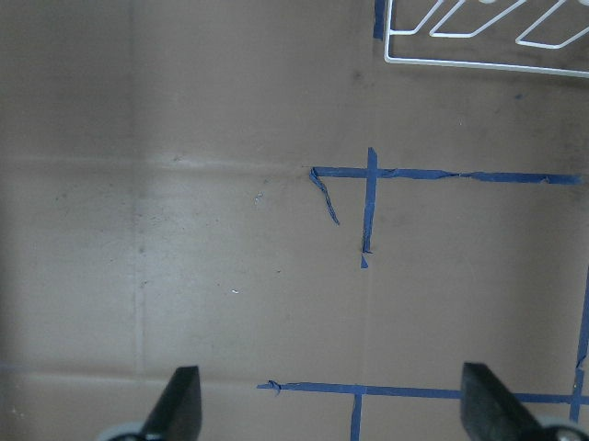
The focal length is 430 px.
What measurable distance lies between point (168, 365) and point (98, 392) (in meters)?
0.091

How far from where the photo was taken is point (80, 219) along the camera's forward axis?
1.519ft

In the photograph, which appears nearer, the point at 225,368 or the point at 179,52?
the point at 179,52

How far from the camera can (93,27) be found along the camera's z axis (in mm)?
437

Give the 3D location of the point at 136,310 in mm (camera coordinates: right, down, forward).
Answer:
(-182, 104, 474)

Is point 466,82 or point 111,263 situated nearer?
point 466,82

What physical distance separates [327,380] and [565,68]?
1.353 ft

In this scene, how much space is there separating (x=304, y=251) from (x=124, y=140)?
0.736ft

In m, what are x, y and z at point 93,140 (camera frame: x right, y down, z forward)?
(-0.219, -0.083, 0.452)

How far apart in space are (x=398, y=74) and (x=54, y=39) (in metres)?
0.358

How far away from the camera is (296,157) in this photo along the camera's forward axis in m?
0.447

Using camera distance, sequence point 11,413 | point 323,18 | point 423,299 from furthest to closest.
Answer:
point 11,413 → point 423,299 → point 323,18

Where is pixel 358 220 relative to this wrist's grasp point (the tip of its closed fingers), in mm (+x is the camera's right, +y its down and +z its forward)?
(52, -58, 294)

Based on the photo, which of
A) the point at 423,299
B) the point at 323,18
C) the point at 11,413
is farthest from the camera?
the point at 11,413

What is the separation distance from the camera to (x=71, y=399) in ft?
1.613

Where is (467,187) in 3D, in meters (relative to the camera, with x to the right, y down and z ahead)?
(0.175, -0.032, 0.445)

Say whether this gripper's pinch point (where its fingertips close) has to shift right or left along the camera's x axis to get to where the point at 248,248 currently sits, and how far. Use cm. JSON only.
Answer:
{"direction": "left", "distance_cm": 6.7}

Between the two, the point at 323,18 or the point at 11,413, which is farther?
the point at 11,413

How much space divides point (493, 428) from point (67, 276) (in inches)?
18.51

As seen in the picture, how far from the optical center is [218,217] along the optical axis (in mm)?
459

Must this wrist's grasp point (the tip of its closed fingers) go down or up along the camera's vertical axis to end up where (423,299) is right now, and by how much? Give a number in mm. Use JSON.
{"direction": "down", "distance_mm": 29}

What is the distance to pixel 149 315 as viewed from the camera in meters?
0.475

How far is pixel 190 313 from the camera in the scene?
0.473m

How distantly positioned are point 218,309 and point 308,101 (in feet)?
0.803

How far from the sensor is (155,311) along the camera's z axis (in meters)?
0.474

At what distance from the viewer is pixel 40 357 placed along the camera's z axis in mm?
486

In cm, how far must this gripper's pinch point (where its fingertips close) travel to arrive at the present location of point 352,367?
33.6
